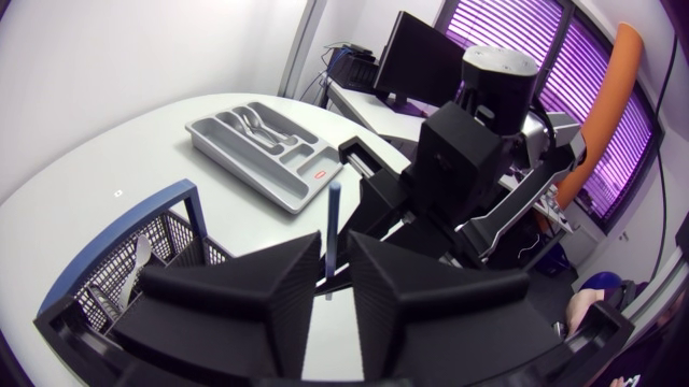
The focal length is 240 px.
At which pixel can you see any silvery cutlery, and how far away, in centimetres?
x=253, y=126, 68 centimeters

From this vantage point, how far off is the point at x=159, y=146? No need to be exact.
50 centimeters

